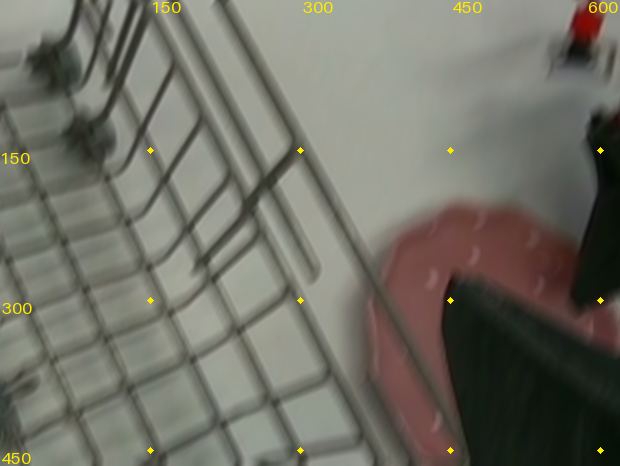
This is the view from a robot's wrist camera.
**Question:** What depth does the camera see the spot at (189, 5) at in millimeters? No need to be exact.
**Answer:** The depth is 565 millimetres.

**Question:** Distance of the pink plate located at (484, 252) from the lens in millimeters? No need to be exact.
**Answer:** Its depth is about 592 millimetres.

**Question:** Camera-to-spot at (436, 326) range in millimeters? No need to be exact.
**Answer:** Around 561 millimetres.

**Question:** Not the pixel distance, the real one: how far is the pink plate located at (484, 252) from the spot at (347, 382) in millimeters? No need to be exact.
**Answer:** It comes to 137 millimetres.

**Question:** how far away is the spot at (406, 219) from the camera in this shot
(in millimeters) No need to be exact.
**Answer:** Roughly 586 millimetres.

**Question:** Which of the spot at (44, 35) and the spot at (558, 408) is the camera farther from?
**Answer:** The more distant is the spot at (44, 35).

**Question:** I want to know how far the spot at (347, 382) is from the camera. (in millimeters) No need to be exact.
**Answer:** Around 532 millimetres.

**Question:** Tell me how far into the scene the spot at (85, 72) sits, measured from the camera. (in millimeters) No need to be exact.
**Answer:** It's 479 millimetres away.

